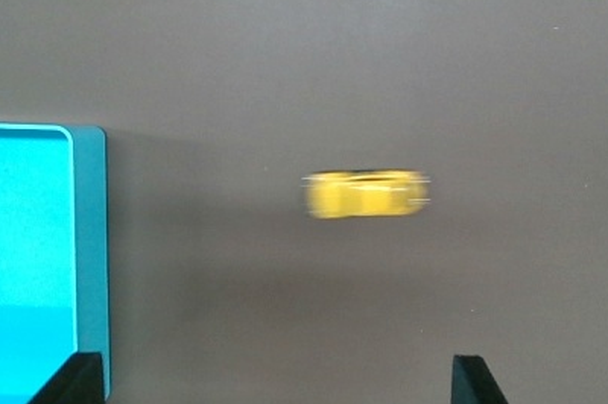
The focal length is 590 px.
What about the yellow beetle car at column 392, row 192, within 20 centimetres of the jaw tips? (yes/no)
no

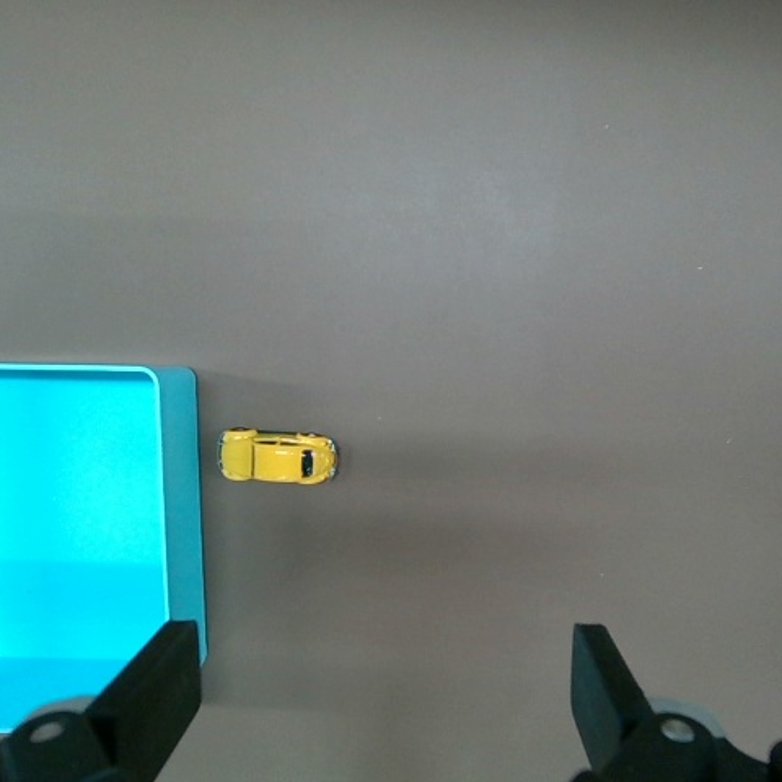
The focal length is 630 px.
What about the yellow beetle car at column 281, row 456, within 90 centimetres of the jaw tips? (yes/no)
yes

